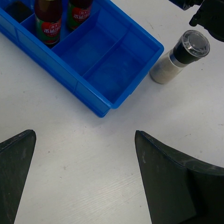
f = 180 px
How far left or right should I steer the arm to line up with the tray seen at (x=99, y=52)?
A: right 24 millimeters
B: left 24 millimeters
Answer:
A
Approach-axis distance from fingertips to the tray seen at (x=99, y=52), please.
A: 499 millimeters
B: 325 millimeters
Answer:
B
